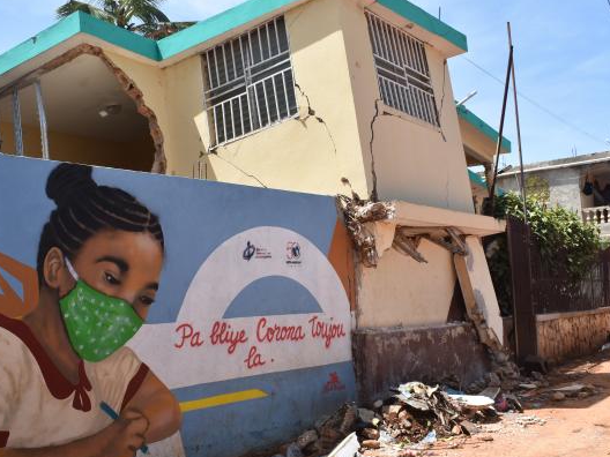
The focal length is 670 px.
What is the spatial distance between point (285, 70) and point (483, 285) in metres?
4.53

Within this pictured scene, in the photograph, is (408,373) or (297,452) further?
(408,373)

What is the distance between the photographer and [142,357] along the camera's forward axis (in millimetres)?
5354

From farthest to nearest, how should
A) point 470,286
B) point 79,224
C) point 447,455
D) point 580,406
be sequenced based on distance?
point 470,286, point 580,406, point 447,455, point 79,224

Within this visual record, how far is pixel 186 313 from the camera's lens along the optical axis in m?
5.78

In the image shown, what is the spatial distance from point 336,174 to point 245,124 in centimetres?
172

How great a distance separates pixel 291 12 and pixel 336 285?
12.7ft

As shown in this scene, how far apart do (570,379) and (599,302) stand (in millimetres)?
6505

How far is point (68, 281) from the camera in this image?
4955mm

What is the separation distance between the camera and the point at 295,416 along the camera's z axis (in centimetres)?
670

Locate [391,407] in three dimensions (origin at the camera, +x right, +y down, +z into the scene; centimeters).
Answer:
(91, 189, 706)

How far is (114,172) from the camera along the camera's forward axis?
17.7 feet

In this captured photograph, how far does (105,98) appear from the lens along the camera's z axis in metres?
10.8

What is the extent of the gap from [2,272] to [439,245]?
6605 mm

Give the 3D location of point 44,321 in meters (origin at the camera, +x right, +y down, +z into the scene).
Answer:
(-1.84, 0.66, 4.75)

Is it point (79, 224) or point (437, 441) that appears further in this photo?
point (437, 441)

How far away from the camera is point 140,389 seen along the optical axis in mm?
5296

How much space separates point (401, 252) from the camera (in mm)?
8861

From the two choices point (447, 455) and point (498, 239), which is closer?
point (447, 455)

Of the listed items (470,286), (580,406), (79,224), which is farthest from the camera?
(470,286)

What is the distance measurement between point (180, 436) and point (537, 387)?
6319 millimetres

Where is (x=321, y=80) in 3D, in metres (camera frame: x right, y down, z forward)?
(0.22, -1.93, 8.76)

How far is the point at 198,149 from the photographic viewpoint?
9.95 metres
